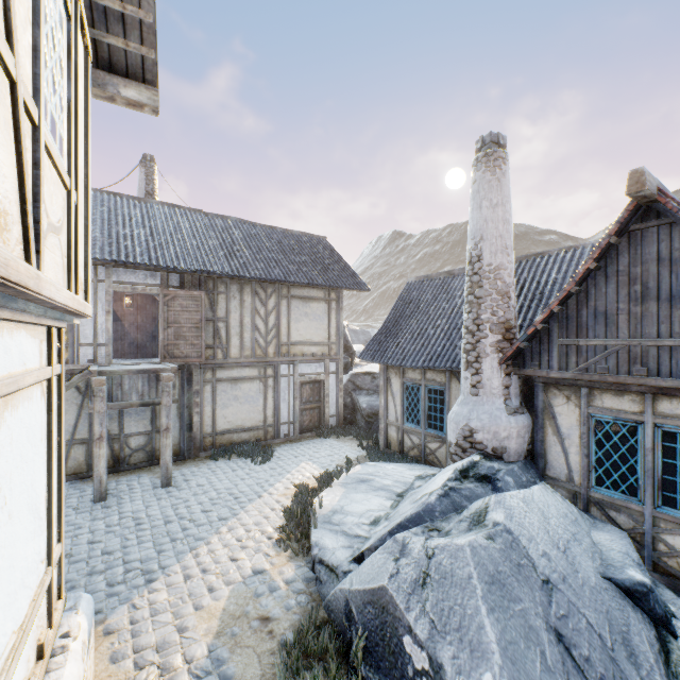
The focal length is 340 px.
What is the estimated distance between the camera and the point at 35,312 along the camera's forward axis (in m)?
2.38

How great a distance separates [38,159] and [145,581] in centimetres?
596

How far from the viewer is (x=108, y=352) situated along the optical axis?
948 cm

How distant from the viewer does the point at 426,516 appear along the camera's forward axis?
4766 mm

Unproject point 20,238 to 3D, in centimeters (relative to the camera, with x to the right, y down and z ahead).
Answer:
(-167, -53, 178)

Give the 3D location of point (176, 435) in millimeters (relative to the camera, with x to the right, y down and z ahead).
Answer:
(-5037, 2937, 10500)

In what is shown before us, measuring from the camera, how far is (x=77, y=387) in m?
9.08

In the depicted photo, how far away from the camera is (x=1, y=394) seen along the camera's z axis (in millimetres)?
1989

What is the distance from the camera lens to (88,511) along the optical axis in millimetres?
7434

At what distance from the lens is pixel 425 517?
4.76m

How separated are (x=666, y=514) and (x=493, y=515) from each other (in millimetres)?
3070

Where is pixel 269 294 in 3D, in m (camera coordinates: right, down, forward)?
(-2.55, -1.63, 12.27)

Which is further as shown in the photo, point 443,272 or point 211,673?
point 443,272

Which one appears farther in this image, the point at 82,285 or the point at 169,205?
the point at 169,205

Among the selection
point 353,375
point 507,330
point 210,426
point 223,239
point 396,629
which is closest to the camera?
point 396,629

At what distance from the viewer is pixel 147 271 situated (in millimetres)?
10070

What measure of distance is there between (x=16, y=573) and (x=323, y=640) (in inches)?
132

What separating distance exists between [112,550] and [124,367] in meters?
4.49

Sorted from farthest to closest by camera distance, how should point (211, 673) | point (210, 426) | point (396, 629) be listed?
point (210, 426)
point (211, 673)
point (396, 629)

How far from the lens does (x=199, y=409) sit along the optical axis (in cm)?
1090

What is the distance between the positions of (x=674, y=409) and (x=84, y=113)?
8.62 m

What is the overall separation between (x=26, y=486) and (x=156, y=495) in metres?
6.62
